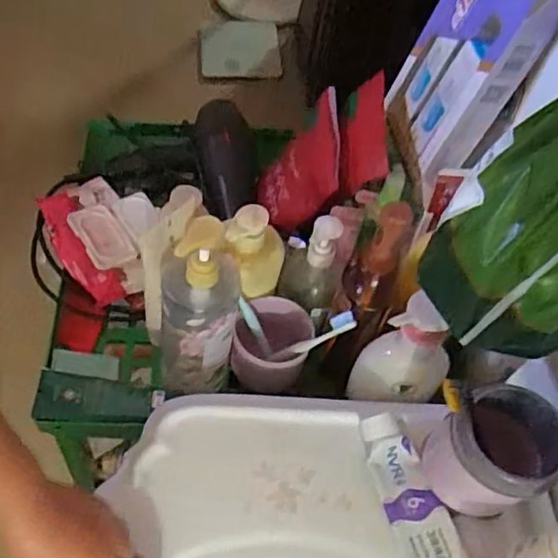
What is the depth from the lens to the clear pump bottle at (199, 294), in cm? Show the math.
Edge pixels: (204, 216), (196, 393)
Real size across the view ≈ 18.3 cm
Size in pixels = √((204 − 196)² + (393 − 216)²) = 177 px
Focal length ≈ 620 px
Distance = focal length × real size / size in pixels = 620 × 18.3 / 177 = 64.1 cm
